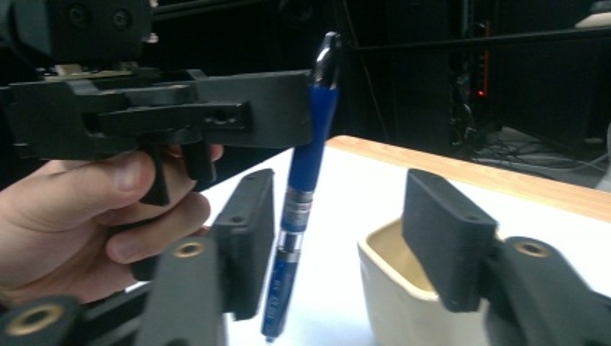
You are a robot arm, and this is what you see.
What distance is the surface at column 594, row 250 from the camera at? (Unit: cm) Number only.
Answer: 30.3
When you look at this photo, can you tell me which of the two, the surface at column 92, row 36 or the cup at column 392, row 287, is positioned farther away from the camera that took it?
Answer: cup at column 392, row 287
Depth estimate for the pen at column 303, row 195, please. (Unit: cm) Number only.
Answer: 12.4
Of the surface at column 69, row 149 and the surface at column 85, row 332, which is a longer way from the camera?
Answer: surface at column 69, row 149
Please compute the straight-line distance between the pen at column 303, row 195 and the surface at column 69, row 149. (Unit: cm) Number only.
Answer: 8.7
